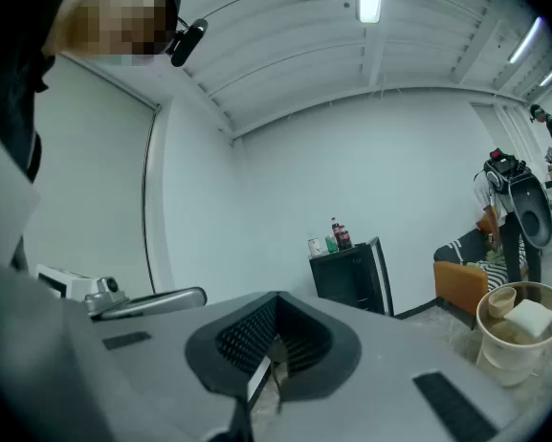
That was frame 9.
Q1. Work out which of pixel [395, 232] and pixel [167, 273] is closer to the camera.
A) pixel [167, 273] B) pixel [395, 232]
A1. A

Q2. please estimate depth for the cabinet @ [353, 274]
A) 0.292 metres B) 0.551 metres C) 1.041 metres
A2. C

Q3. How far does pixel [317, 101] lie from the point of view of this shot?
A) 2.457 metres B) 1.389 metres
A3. B

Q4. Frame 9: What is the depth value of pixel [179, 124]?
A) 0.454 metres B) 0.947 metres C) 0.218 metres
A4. B

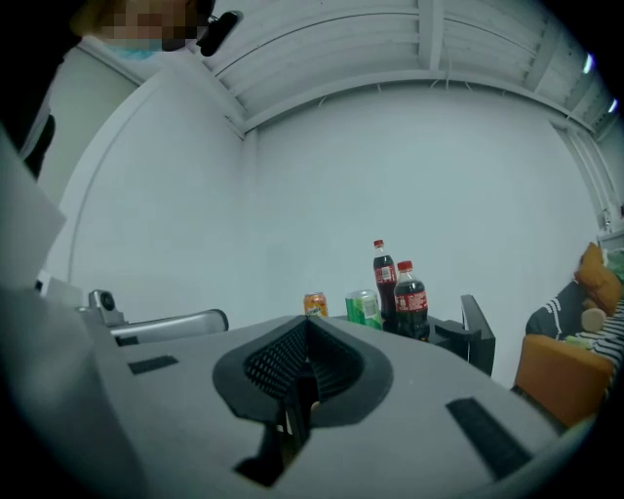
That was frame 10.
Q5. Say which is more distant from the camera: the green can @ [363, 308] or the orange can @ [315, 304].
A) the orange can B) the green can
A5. A

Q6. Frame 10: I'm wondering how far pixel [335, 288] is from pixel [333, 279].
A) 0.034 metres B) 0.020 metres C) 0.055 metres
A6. C

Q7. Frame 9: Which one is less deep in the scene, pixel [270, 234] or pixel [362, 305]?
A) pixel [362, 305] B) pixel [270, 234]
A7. A

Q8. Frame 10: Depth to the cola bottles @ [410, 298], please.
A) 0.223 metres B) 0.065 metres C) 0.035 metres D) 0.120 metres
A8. A

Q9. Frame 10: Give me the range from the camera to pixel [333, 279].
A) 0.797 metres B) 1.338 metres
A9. A

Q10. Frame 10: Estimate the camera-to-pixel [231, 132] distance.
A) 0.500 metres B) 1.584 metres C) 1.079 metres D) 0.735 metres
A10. C

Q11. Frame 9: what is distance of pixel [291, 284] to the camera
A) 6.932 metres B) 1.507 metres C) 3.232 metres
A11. B

